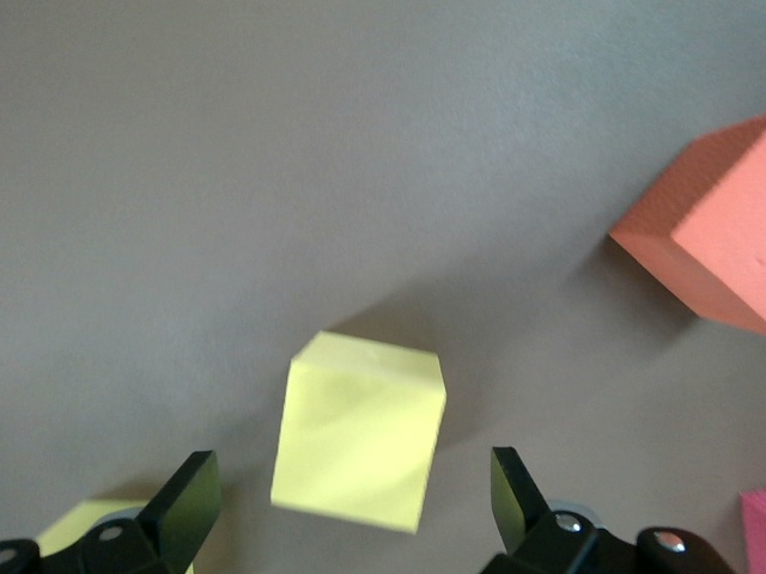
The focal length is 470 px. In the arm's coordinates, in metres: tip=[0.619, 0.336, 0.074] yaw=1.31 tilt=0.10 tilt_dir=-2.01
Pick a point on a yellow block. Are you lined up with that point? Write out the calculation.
Yellow block: pixel (360, 432)
Spot straight below the gripper: (362, 436)
Gap right in the image ≈ -0.001 m
Gap up in the image ≈ 0.002 m
Image right, in the arm's axes = (cos(yaw), sin(yaw)) = (cos(1.31), sin(1.31)) = (0.258, 0.966)
Image up, in the arm's axes = (-sin(yaw), cos(yaw)) = (-0.966, 0.258)
Move = gap right × image right + gap up × image up = -0.001 × (0.258, 0.966) + 0.002 × (-0.966, 0.258) = (-0.002, 0.000) m
Target = tip + move = (0.619, 0.336) + (-0.002, 0.000) = (0.617, 0.336) m
Length of the move = √((-0.002)² + 0.000²) = 0.002 m
Lined up (within 0.02 m)? 0.002 < 0.02, so yes
